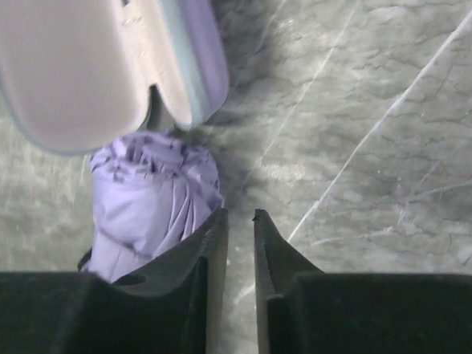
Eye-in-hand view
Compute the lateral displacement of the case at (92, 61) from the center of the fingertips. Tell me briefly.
Just about 8.9 cm to the left.
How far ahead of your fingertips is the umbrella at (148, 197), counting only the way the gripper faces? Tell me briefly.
1.7 cm.
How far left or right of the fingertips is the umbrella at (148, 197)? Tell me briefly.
Roughly 4.5 cm to the left.
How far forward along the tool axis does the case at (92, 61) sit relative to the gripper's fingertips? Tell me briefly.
The case at (92, 61): 9.8 cm.
